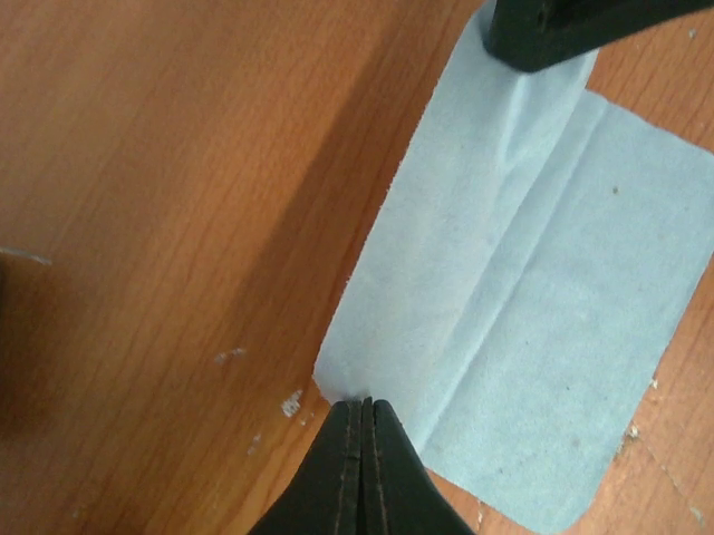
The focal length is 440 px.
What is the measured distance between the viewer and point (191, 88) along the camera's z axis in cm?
15.2

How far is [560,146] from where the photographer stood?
5.75 inches

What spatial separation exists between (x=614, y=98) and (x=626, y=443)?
114 mm

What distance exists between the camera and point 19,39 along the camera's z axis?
15.6cm

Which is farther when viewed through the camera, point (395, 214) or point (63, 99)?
point (63, 99)

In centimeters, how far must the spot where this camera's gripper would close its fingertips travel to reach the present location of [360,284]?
4.4

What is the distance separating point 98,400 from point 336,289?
0.085 metres

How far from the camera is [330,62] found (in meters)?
0.152

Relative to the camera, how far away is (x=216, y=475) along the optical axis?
13.7 cm

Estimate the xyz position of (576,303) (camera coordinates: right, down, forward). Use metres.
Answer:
(0.072, 0.011, 0.140)

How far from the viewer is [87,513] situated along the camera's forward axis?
136 mm

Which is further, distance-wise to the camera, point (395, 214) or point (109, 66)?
point (109, 66)

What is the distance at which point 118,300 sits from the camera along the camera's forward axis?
14.4 cm

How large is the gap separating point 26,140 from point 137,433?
10.8 cm

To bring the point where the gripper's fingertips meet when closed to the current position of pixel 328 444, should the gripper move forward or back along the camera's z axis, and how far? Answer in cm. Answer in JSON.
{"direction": "back", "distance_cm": 2.4}

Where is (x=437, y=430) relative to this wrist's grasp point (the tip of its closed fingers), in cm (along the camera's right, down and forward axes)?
(2.5, 1.6, 4.1)

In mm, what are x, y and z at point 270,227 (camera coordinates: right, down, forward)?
(-28, -14, 146)

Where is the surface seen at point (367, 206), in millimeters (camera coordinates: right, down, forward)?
(5, -21, 146)

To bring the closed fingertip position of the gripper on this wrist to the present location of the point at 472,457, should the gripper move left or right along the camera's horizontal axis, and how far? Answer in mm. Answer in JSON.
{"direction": "right", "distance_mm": 36}

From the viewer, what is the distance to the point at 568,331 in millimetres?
139

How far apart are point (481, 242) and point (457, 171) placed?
24mm

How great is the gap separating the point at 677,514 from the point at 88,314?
196 millimetres

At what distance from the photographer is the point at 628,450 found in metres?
0.134

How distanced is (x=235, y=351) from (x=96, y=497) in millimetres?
63
